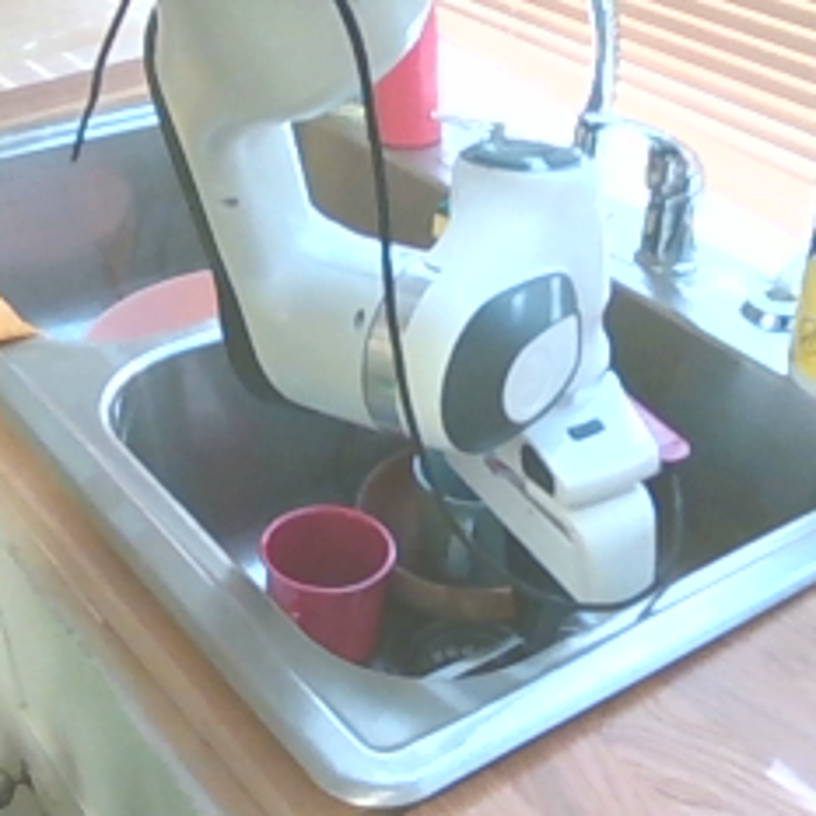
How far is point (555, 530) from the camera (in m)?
0.80
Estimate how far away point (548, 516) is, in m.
0.80
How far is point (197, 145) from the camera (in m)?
0.60
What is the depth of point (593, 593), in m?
0.77
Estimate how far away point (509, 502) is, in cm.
84.5
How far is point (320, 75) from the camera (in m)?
0.51
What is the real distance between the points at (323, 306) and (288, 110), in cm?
16.2
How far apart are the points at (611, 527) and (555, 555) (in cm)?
6.0
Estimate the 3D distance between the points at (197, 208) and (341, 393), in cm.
11.4
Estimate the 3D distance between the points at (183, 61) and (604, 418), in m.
0.32
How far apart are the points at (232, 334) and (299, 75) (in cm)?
21.8
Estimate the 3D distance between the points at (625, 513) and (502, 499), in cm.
11.4
